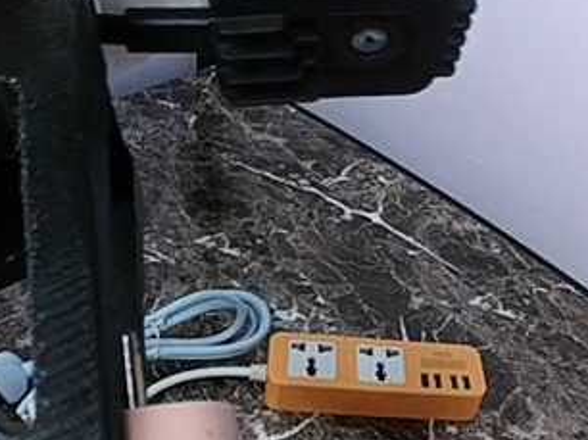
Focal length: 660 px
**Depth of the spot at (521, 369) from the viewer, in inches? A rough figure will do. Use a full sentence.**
The spot at (521, 369) sits 20 inches from the camera.

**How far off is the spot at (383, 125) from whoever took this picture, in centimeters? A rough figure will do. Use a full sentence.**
The spot at (383, 125) sits 75 centimeters from the camera.

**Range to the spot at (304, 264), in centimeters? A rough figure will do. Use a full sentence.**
The camera sees the spot at (304, 264) at a depth of 58 centimeters.

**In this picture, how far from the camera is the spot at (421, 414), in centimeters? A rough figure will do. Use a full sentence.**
In this image, the depth of the spot at (421, 414) is roughly 46 centimeters.

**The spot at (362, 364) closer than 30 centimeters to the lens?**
nope

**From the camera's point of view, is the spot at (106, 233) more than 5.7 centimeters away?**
yep

